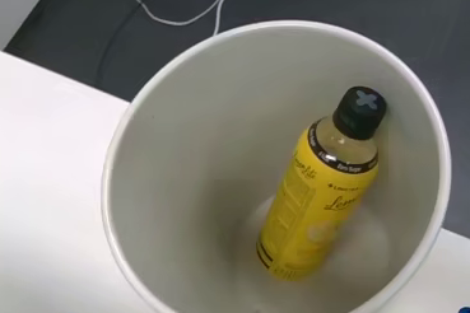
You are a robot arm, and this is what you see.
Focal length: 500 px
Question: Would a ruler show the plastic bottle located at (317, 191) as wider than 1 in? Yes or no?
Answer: Yes

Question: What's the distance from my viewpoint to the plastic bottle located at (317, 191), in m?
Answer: The camera is 0.364 m from the plastic bottle located at (317, 191).

